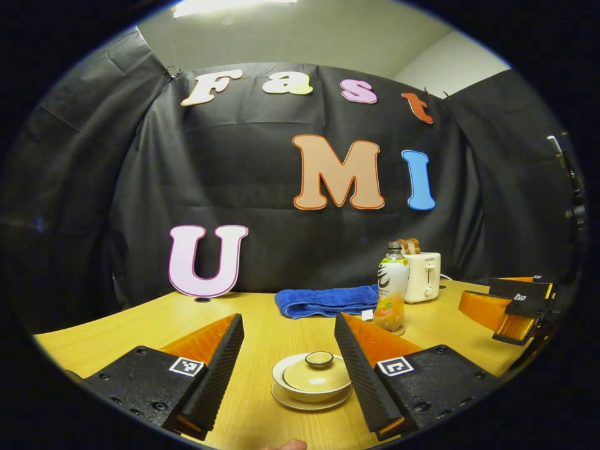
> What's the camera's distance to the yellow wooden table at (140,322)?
28.3 cm
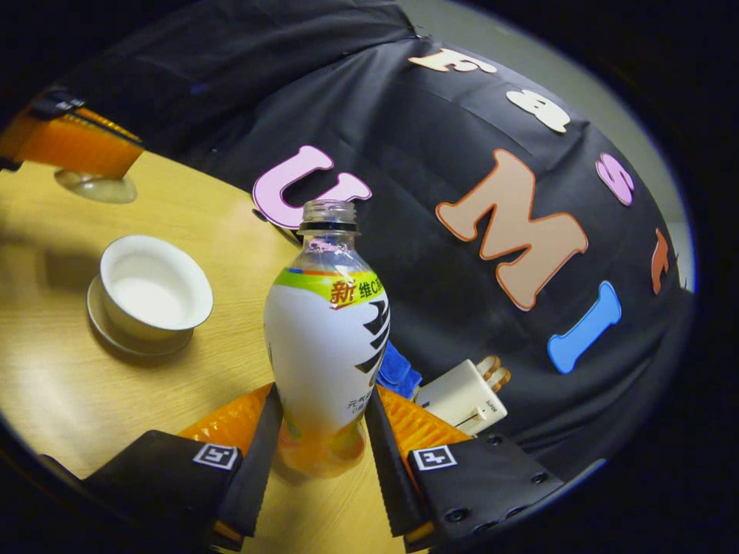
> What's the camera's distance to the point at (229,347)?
20.7 cm
